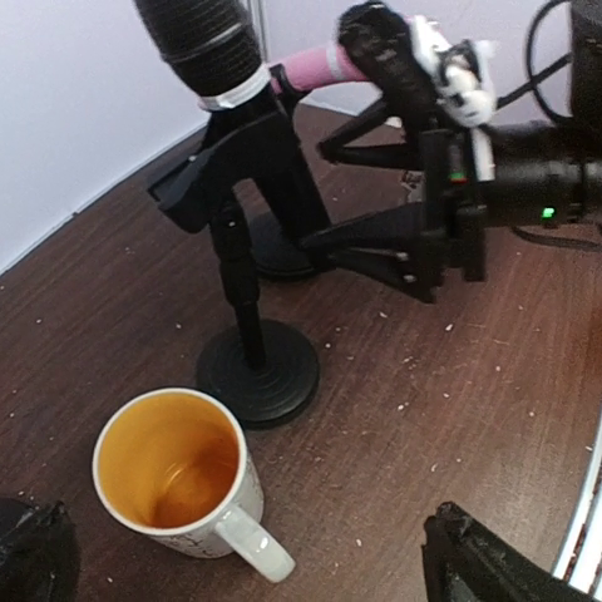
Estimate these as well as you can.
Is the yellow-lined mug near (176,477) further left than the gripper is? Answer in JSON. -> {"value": true}
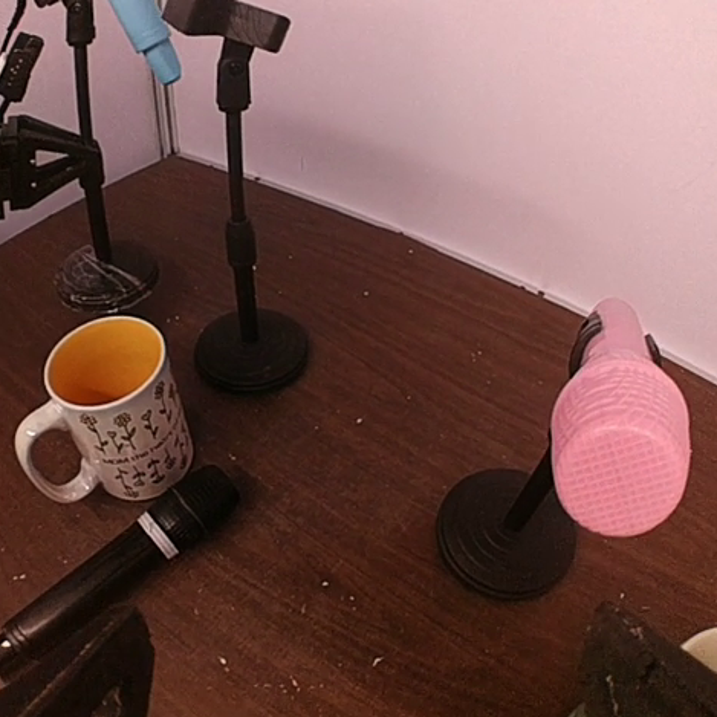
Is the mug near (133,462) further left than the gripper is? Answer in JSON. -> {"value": true}
